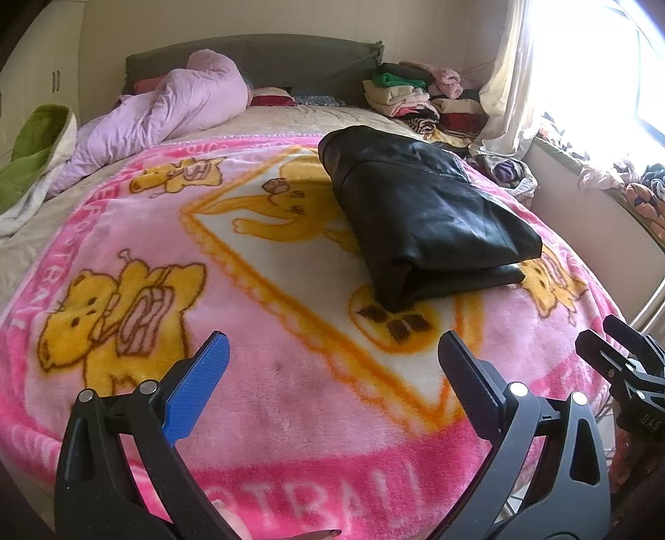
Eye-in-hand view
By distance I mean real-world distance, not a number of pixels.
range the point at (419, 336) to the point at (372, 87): 1.978m
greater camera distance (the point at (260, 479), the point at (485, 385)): the point at (260, 479)
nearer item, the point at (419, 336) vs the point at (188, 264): the point at (419, 336)
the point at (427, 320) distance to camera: 0.228m
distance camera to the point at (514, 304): 0.253m
